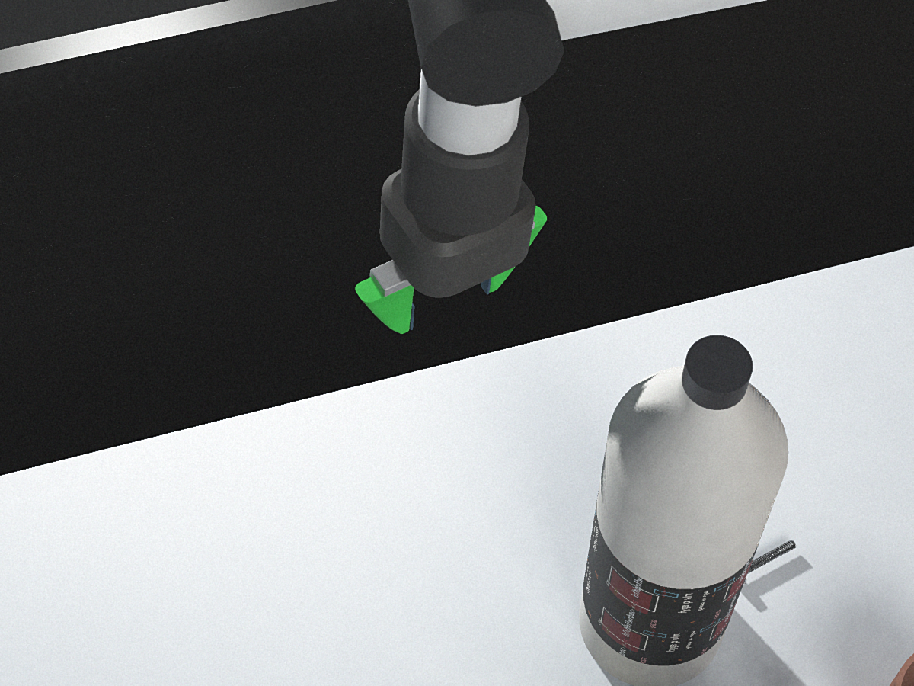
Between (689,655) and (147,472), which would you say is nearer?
(689,655)

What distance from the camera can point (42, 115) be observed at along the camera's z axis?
112.4 centimetres

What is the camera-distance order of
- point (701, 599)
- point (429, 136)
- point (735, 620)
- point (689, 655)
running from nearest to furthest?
1. point (429, 136)
2. point (701, 599)
3. point (689, 655)
4. point (735, 620)

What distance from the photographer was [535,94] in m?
1.258

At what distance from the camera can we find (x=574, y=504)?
3.447ft

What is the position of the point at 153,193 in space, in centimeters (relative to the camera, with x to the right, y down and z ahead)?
(-22.4, -11.1, 122.9)

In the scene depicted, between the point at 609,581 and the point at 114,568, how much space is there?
1.062 ft

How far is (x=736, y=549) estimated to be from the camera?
2.713 feet

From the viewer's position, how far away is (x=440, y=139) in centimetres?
71.8

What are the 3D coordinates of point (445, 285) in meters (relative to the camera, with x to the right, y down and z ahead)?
(-0.006, -0.027, 0.779)

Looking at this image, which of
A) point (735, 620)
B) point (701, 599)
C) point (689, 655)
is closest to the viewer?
point (701, 599)

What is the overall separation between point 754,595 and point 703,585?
0.582 ft

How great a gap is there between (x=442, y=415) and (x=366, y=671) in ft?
0.587

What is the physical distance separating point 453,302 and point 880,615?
22.50 inches

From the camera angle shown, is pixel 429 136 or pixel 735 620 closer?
pixel 429 136

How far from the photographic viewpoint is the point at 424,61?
65.3 centimetres

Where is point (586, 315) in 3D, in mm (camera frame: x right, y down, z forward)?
(122, -26, 1567)

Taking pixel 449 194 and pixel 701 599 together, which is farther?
pixel 701 599

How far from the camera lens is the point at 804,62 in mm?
1322

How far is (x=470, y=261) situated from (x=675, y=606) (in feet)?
0.761

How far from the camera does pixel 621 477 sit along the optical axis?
0.800 metres

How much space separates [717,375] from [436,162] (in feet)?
0.515

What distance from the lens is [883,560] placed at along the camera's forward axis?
1031 millimetres
